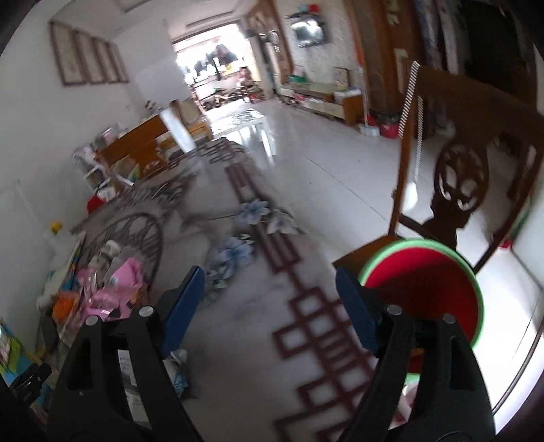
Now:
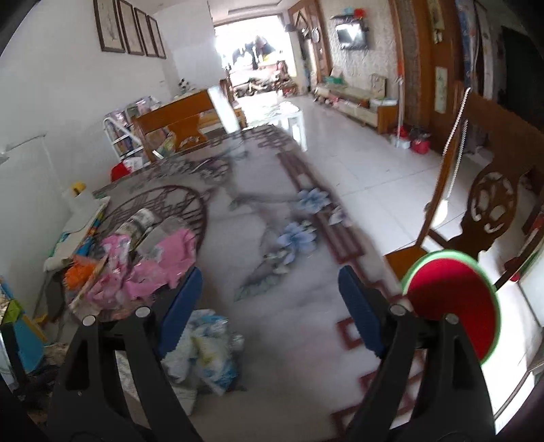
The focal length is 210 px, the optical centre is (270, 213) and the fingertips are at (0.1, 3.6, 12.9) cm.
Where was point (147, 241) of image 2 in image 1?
[109, 271]
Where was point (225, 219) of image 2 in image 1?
[176, 241]
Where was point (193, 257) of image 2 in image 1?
[143, 281]
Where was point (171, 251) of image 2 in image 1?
[124, 278]
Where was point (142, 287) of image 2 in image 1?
[100, 312]
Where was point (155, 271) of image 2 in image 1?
[110, 297]
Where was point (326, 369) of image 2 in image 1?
[265, 379]
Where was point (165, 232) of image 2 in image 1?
[123, 261]
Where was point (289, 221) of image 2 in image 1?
[230, 236]
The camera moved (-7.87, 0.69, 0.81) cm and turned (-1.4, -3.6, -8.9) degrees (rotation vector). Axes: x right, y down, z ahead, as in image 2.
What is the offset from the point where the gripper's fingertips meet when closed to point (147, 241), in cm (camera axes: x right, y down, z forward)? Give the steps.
Same point in image 1: (109, 271)
Lens distortion: too large to triangulate
Depth ≈ 28.0 cm
Right of the camera ≈ -18.9 cm
Down from the camera ≈ 4.4 cm
Offset = (right, down, depth) - fingertips = (-18.9, 4.4, 28.0) - (0.1, 3.6, 12.9) = (-19.0, 0.8, 15.1) cm
Is that point where the fingertips would close? no
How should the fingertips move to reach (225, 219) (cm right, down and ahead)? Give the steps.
Same point in image 1: (176, 241)
Lens distortion: too large to triangulate
Depth ≈ 36.8 cm
Right of the camera ≈ -8.1 cm
Down from the camera ≈ 1.2 cm
Offset = (right, down, depth) - fingertips = (-8.1, 1.2, 36.8) - (0.1, 3.6, 12.9) = (-8.2, -2.4, 23.9) cm
Is that point where the fingertips would close? no
